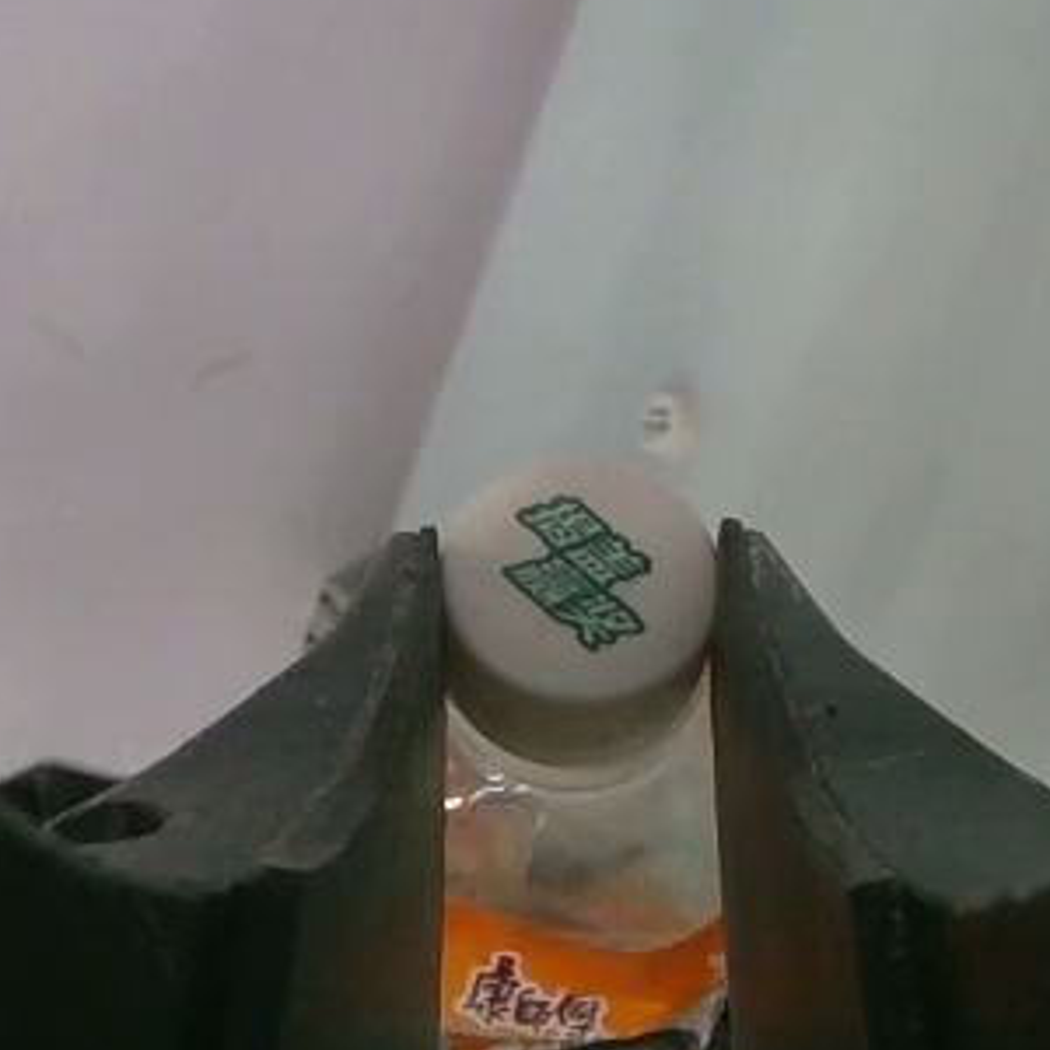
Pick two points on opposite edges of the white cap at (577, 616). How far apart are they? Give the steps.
Actual span ≈ 3.1 cm
Opposite edges: (577, 460), (577, 764)
Span in the image = 764 - 460 = 304 px
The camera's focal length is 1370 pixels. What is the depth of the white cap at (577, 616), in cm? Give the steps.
Distance = focal length * actual span / span in the image = 1370 * 3.1 / 304 = 14.0 cm
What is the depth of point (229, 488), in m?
0.862
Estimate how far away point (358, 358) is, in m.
0.881
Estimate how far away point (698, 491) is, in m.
0.630
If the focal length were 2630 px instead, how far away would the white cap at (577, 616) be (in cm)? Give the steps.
Distance = focal length * actual span / span in the image = 2630 * 3.1 / 304 = 26.8 cm
